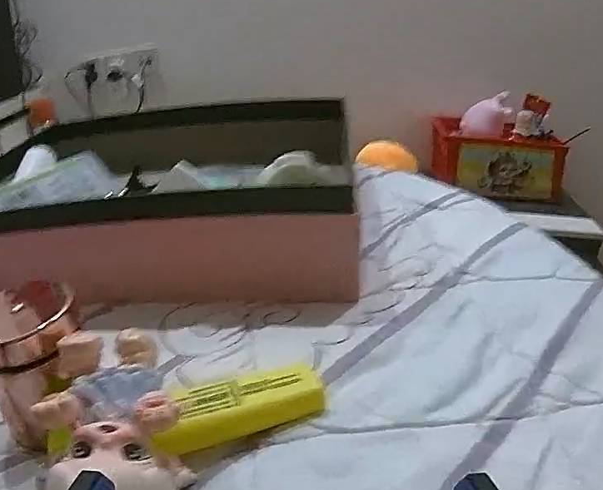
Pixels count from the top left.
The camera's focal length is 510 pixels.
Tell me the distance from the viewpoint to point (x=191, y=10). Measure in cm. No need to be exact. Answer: about 127 cm
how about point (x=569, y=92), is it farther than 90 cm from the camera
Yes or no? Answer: yes
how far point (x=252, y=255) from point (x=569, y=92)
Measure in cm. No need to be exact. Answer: about 138 cm
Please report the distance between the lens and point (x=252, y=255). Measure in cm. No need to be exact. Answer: about 24 cm
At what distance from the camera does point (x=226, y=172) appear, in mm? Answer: about 437 mm
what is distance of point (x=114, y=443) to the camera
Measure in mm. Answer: about 131 mm
